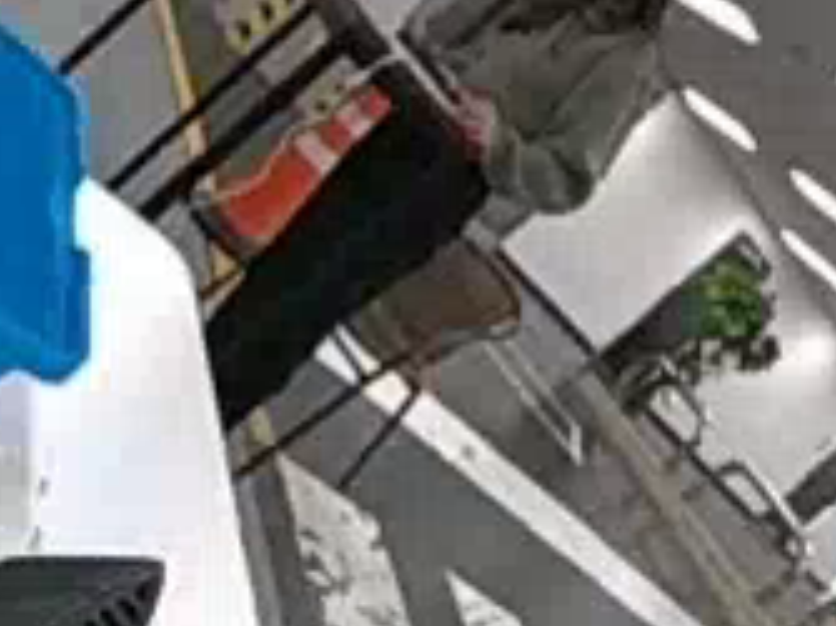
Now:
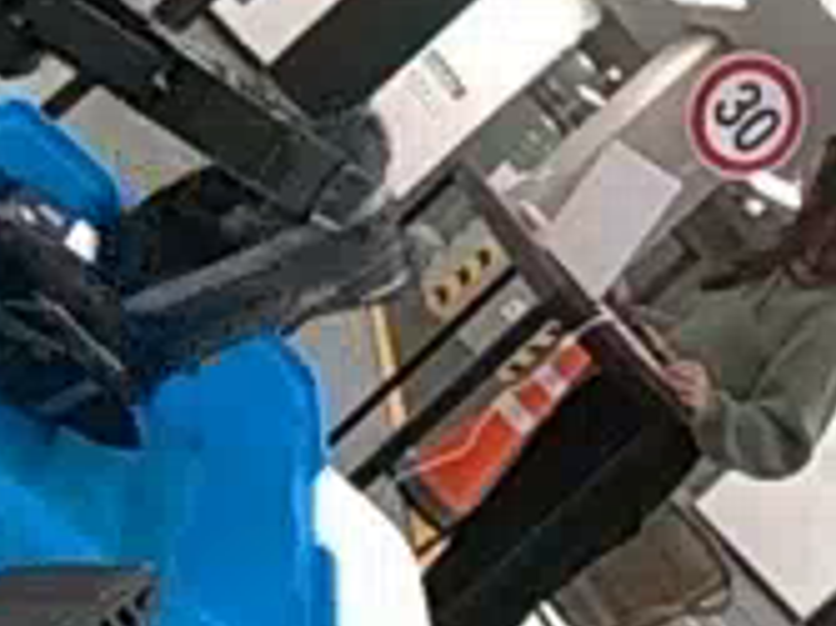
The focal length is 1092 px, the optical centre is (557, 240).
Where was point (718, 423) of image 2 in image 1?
[505, 160]
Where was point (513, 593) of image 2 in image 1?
[308, 317]
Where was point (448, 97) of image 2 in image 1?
out of view
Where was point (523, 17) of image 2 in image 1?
out of view
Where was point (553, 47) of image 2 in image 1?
out of view
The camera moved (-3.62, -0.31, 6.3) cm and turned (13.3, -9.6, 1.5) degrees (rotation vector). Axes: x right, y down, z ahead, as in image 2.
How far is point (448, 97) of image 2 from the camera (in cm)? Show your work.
Same point in image 1: out of view, so can't triangulate
Depth by eye ≈ 737.1 cm
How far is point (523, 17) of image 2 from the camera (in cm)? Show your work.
Same point in image 1: out of view, so can't triangulate
Depth by eye ≈ 738.3 cm
